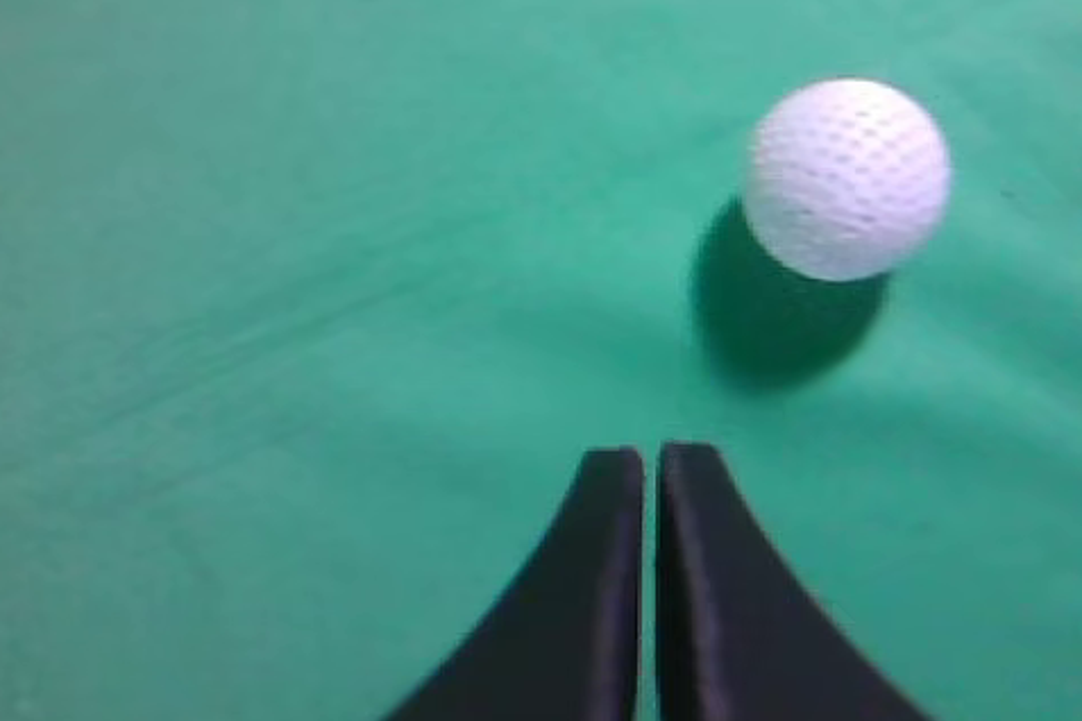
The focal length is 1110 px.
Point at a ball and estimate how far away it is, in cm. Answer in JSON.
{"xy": [847, 191], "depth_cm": 20.2}
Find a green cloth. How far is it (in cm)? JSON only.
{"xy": [348, 60], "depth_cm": 25.1}
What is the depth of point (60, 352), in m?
0.236
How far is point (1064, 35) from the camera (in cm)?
25.1
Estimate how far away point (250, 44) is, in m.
0.253
